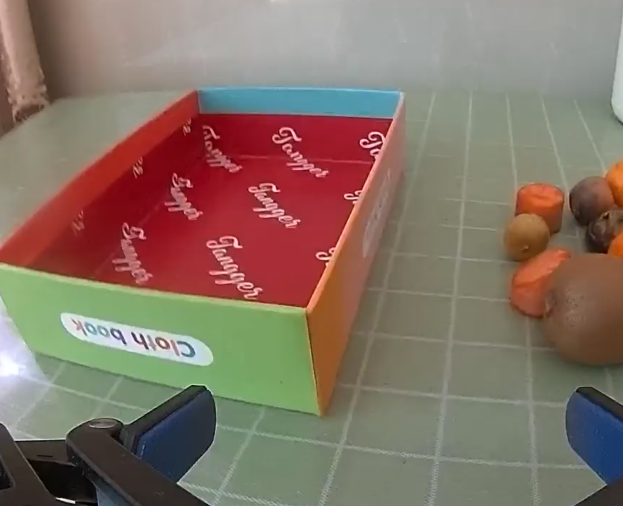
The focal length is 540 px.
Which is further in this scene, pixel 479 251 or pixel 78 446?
pixel 479 251

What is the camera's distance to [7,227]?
1.236 feet

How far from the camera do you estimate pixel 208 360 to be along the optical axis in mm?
211

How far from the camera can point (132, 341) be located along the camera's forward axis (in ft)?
0.715

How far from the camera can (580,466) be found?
17.8 centimetres

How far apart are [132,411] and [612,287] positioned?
8.66 inches

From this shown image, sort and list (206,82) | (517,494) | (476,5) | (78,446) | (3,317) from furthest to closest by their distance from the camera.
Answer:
(206,82), (476,5), (3,317), (517,494), (78,446)

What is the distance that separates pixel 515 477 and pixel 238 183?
0.923 feet

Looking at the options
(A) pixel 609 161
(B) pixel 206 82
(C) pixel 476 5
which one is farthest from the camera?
(B) pixel 206 82

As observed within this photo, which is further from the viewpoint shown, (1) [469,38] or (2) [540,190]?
(1) [469,38]

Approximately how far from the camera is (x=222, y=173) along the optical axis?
1.329 feet

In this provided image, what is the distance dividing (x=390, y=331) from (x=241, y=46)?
0.476 meters

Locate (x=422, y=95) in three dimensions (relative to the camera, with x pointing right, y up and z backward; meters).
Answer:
(0.109, 0.159, -0.515)

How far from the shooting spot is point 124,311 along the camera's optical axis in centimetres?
20.5

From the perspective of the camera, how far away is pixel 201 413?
12.8 centimetres

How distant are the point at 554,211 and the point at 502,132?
163mm

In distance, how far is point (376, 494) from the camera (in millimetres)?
183

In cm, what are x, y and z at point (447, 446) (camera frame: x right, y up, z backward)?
(5.2, -7.7, -19.8)

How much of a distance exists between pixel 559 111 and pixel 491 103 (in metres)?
0.070

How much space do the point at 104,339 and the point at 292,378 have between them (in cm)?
8.7

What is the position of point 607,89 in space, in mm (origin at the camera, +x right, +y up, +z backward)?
(323, 185, -509)

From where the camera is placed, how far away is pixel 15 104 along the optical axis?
66.5cm
